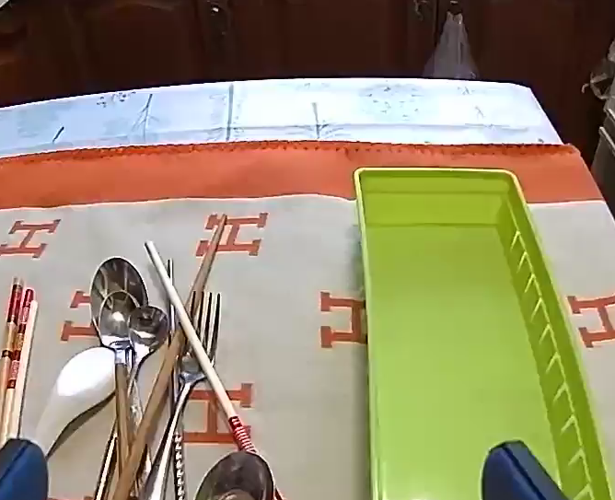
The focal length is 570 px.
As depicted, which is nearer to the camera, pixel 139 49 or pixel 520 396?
pixel 520 396

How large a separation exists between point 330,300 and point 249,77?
0.72 m

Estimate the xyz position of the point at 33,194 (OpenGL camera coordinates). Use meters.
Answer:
(-0.236, 0.051, -0.445)

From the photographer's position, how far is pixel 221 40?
923mm

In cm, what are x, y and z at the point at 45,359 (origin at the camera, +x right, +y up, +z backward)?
(-16.5, -6.8, -32.3)

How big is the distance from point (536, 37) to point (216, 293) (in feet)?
2.72

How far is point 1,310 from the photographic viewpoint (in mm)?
353

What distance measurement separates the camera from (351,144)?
475mm

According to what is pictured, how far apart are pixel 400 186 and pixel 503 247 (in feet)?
0.27

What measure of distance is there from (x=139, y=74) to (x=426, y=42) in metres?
0.52

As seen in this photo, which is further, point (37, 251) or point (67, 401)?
point (37, 251)

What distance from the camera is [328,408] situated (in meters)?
0.30

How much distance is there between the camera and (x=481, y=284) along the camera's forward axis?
355mm

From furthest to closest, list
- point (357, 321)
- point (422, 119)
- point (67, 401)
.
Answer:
point (422, 119), point (357, 321), point (67, 401)

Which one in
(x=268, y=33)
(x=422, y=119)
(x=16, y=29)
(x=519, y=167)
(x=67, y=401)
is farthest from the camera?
(x=268, y=33)

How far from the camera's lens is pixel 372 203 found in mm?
388

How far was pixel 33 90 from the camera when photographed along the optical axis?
85.7 centimetres

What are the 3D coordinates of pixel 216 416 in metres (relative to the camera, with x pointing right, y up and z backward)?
(-0.049, -0.091, -0.295)

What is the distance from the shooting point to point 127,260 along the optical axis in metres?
0.38

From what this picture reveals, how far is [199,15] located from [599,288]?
0.79 m

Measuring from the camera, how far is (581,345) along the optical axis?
321 mm

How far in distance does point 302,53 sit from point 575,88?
0.52 m

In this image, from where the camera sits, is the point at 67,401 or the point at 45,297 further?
the point at 45,297
